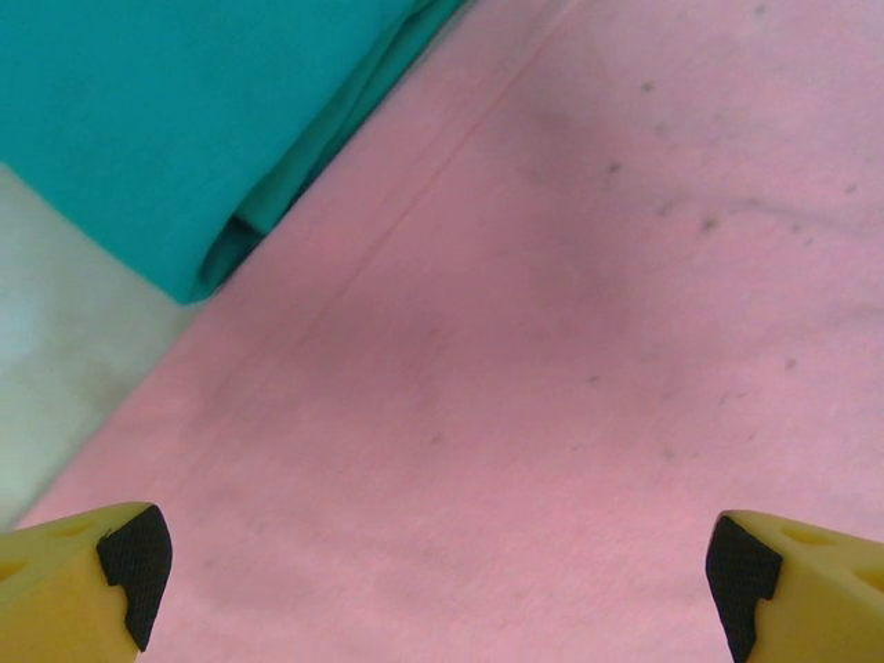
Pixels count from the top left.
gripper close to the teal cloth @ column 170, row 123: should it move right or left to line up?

left

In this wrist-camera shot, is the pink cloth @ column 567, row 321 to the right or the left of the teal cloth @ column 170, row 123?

right

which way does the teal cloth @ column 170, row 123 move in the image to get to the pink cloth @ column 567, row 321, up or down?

down

